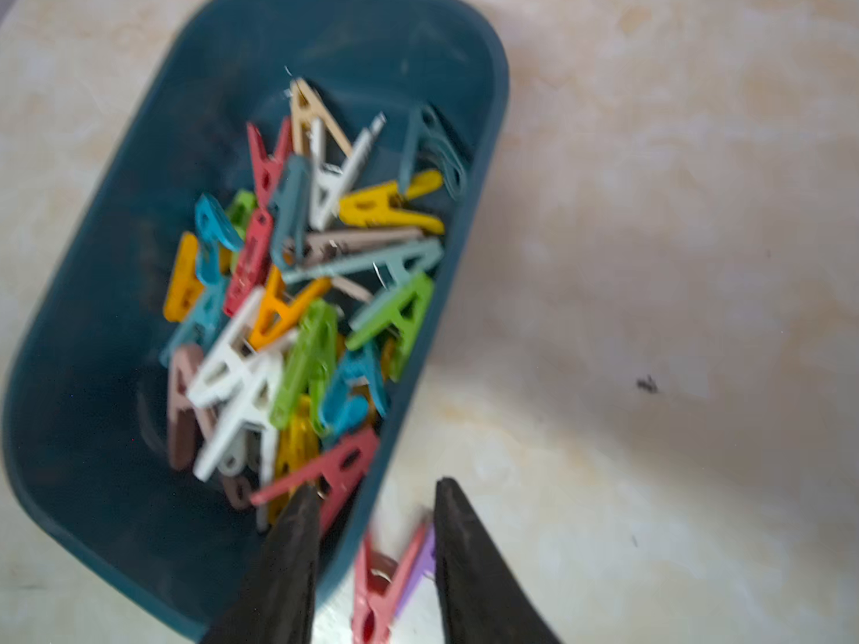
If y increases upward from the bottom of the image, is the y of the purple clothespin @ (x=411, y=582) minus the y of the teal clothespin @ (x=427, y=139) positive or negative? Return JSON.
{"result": "negative"}
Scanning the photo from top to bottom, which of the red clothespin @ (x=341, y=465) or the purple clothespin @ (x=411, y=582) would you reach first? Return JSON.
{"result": "the red clothespin"}
